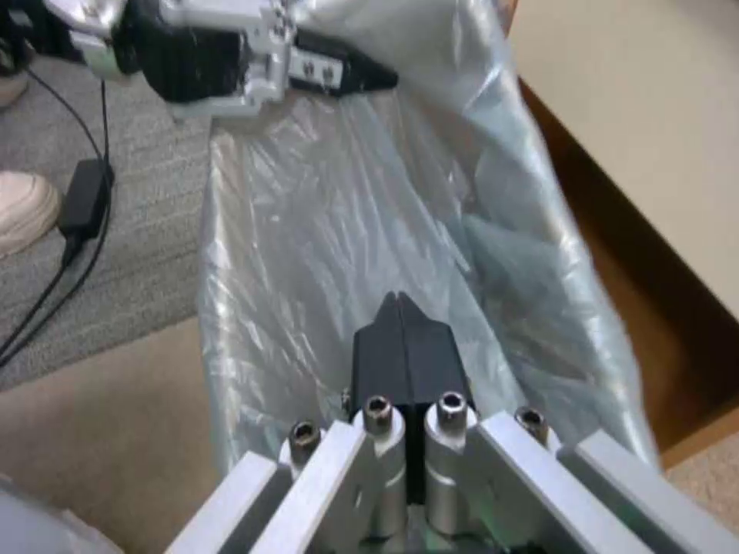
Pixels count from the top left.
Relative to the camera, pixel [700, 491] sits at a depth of 21 inches.
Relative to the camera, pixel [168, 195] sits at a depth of 27 inches.
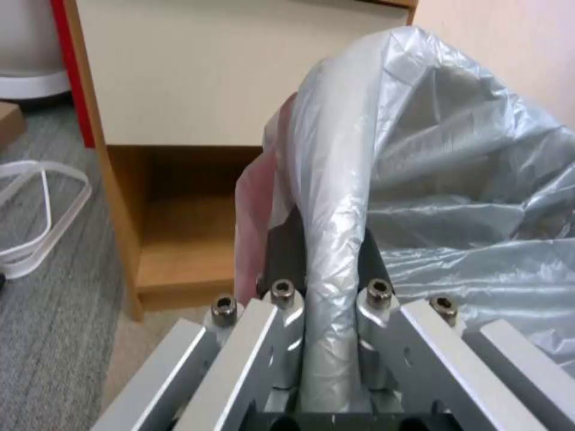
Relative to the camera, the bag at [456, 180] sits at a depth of 6 inches.
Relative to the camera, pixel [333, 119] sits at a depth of 4 inches.
